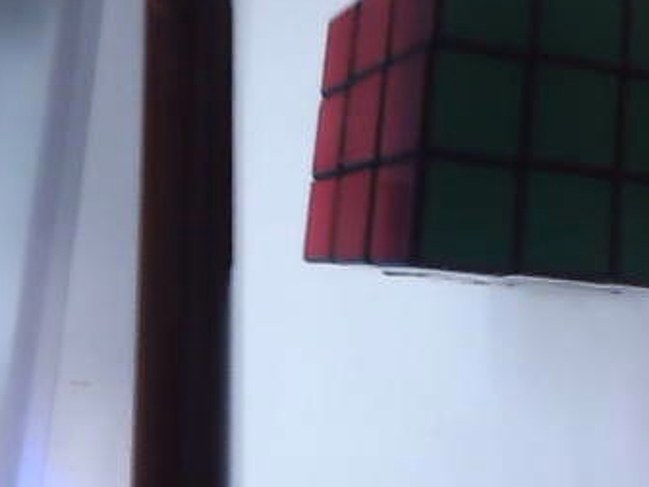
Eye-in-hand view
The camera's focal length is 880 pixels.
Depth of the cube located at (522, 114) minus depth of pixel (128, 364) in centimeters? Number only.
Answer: -55.2
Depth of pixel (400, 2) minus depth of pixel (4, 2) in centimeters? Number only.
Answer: -56.1
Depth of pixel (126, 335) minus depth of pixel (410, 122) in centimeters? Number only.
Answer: 55.4
